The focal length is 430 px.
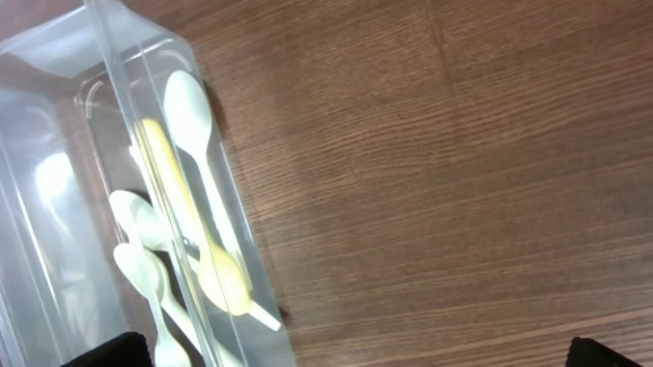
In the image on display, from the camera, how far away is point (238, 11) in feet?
1.014

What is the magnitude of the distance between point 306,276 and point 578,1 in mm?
246

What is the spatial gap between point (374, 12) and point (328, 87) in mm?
57

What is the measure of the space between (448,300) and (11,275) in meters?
0.370

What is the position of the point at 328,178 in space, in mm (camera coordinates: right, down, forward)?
(2, -3, 296)

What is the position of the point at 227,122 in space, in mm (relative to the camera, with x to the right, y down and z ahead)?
(-71, -44, 316)

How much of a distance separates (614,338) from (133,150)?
35.9 centimetres

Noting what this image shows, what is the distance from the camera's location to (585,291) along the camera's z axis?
25.0 cm

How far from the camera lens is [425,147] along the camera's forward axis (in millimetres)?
275

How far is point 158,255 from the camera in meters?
0.329

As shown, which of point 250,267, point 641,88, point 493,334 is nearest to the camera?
point 641,88

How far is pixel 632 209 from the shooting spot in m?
0.240

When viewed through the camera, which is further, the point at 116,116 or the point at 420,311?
the point at 116,116

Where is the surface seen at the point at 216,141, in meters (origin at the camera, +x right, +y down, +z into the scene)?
(-0.079, -0.030, 0.316)

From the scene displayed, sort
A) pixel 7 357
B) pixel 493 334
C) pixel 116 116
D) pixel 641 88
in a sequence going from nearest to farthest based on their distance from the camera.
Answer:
pixel 641 88
pixel 493 334
pixel 116 116
pixel 7 357

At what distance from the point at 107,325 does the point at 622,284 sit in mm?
381

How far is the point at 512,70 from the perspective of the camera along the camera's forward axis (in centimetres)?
25.7

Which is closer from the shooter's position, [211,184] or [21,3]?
[21,3]

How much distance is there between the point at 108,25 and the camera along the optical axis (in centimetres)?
26.6

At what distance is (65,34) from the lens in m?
0.289

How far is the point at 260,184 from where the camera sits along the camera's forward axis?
31.1cm

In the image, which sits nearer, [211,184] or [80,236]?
[211,184]

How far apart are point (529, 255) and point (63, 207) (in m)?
0.359
